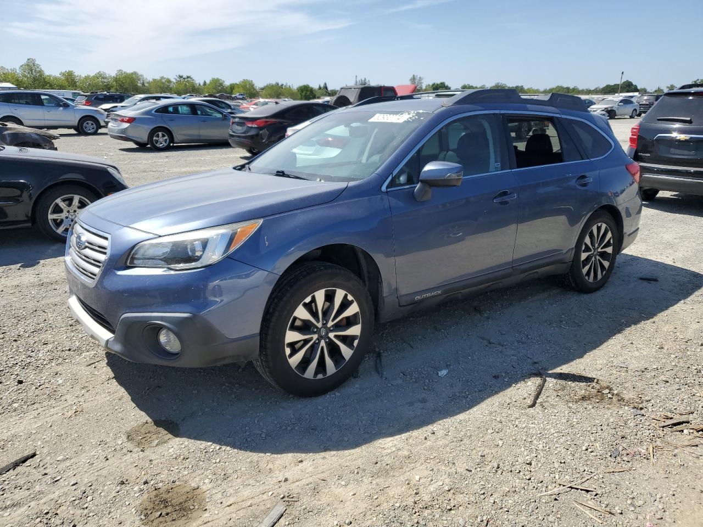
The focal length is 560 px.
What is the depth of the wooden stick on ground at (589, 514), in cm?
250.4
